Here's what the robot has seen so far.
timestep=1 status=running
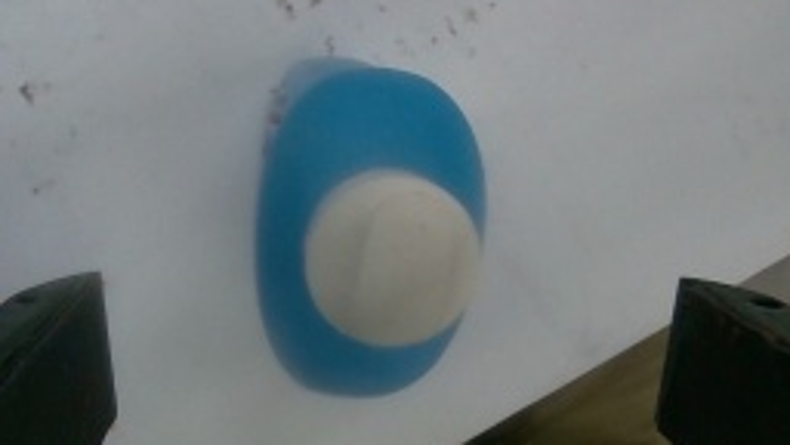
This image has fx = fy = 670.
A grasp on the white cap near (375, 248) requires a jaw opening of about 31mm.
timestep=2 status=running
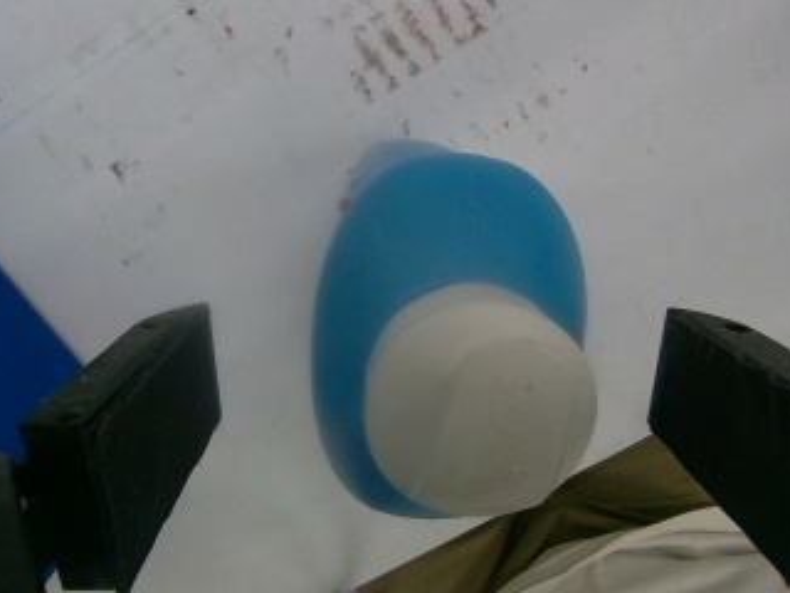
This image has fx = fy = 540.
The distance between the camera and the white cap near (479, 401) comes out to 65mm.
